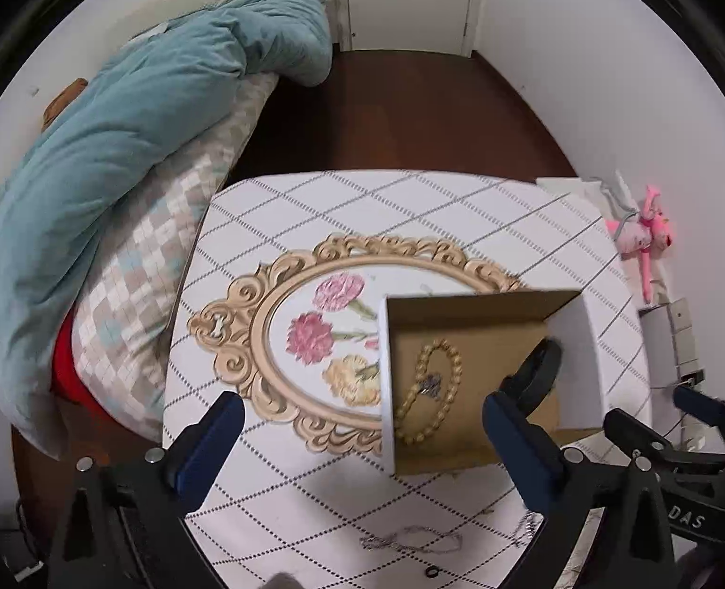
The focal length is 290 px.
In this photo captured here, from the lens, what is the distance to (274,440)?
22.2 centimetres

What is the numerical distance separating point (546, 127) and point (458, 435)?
1406 mm

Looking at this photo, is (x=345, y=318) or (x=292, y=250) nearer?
(x=345, y=318)

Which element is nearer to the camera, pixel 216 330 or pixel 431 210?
pixel 216 330

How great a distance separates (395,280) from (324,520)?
0.233 meters

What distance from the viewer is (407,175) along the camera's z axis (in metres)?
0.337

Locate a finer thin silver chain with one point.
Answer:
[411, 541]

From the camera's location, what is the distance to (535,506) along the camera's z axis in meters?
0.056

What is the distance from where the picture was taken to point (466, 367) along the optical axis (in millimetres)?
242

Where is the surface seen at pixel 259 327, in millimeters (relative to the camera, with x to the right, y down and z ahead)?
(-99, 31, 265)

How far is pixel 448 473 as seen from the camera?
0.206 meters

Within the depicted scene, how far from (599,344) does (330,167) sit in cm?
94.8

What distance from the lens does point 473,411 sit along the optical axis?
0.739 feet

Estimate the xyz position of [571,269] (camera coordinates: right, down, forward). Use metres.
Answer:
(0.249, -0.033, 0.282)

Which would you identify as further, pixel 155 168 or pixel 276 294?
pixel 155 168

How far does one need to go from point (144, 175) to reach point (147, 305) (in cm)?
19.5

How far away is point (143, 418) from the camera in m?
0.242

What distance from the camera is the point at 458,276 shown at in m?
0.280

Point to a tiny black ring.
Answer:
(432,572)
